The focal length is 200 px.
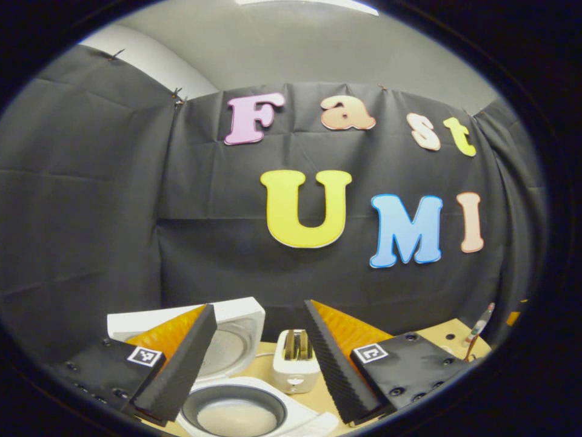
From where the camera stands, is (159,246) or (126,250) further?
(159,246)

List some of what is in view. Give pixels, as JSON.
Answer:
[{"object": "open pot", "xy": [236, 413]}]

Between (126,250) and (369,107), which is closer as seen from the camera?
(126,250)

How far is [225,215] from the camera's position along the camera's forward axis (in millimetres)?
748

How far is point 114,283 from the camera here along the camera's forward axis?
1.553ft

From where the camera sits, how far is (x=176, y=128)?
815mm

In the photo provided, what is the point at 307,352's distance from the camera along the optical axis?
0.40 metres

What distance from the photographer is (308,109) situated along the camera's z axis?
0.78 meters

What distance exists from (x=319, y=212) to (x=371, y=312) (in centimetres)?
53.4

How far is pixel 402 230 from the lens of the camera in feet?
2.27

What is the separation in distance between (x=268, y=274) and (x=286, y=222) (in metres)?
0.24

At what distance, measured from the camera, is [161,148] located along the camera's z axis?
75.5 centimetres

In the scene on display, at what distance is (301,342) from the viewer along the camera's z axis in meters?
0.44

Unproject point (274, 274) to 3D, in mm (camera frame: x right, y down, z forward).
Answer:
(-60, 245, 722)

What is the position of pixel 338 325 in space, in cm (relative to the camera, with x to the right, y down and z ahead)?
(3.4, 7.6, 10.4)

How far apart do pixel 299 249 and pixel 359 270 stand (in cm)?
26.0

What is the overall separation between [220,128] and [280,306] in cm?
95.4

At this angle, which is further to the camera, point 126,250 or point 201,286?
point 201,286
